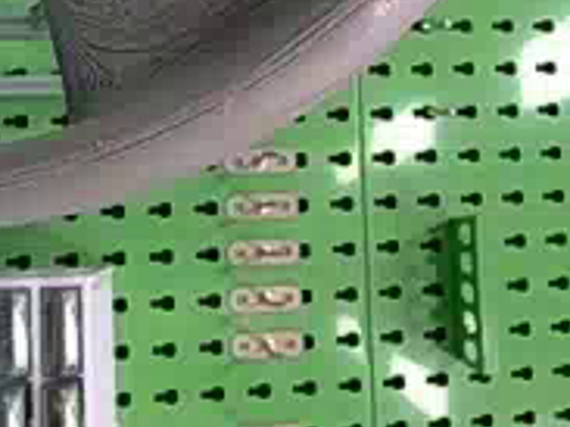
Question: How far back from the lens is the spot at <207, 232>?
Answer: Approximately 72.2 centimeters.

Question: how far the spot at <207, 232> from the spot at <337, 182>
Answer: Approximately 15.3 centimeters.

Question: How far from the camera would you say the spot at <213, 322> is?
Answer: Approximately 72.0 centimeters.

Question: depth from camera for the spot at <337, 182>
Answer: Approximately 74.4 centimeters.

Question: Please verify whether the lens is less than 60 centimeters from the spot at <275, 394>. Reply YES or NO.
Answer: NO.

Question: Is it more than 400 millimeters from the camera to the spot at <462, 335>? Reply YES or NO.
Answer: YES.

